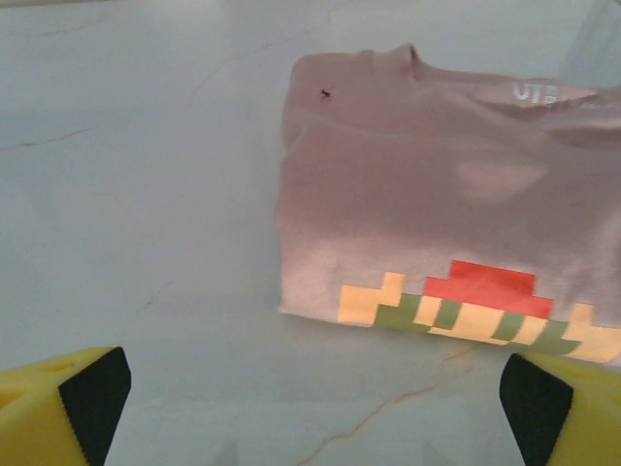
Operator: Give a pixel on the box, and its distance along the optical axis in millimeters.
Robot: Box not visible
Operator: Along the line the hand is pointing, how far ahead of the fingertips does the folded pink t-shirt located at (437, 205) lie (millimeters)?
Robot: About 61 mm
